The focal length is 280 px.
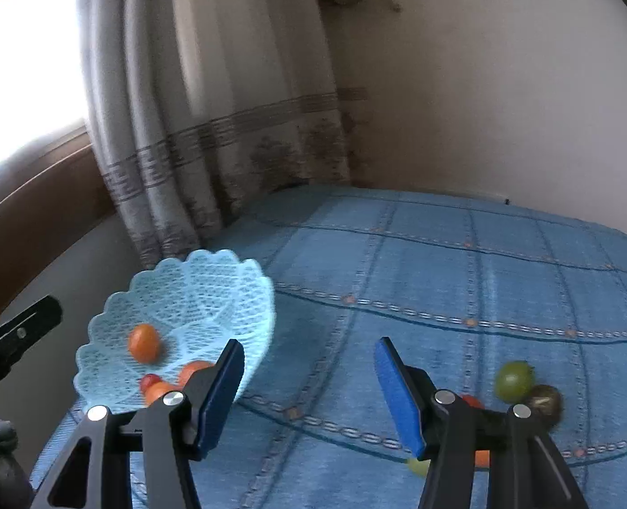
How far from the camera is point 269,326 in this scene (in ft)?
0.624

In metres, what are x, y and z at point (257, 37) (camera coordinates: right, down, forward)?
(-0.105, -0.427, 0.409)

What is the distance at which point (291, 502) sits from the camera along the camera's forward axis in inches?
5.13

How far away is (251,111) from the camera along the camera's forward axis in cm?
48.8

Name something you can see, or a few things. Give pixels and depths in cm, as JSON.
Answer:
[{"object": "blue cloth", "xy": [446, 291], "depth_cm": 26.9}]

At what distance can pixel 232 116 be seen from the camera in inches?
15.86

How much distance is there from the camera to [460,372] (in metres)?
0.195

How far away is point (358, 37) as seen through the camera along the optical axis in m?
0.799

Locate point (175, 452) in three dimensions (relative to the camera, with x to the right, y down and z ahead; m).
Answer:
(-0.033, 0.046, 0.047)

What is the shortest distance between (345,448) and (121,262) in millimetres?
389

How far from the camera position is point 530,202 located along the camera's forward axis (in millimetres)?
845

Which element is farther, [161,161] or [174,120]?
[174,120]

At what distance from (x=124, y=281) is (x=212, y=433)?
0.388 metres

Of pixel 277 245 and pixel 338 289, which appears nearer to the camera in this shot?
pixel 338 289

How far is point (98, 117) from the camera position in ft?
0.712

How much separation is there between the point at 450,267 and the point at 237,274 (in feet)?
0.782

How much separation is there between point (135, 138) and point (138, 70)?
82 mm

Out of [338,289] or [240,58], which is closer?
[338,289]
